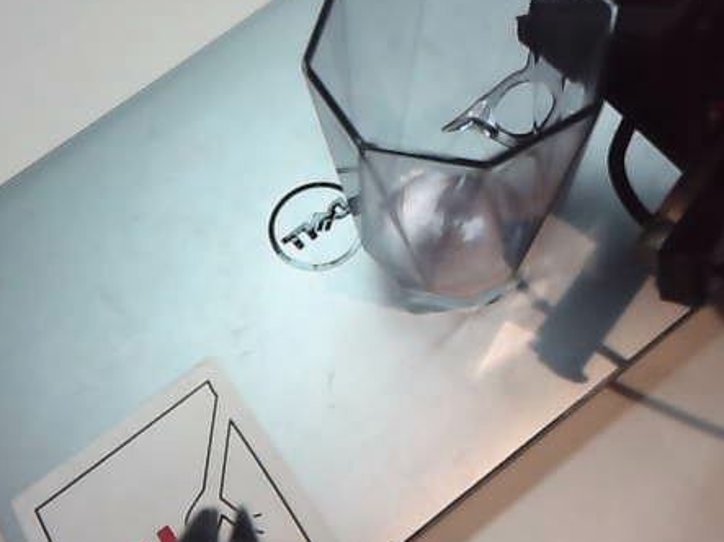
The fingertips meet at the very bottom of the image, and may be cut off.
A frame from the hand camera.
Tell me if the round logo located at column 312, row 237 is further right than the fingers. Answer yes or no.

yes

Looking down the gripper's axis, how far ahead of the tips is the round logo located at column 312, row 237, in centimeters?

19.6 centimeters

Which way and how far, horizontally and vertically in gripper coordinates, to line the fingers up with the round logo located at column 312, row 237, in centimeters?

1.4 centimeters to the right; 6.4 centimeters down

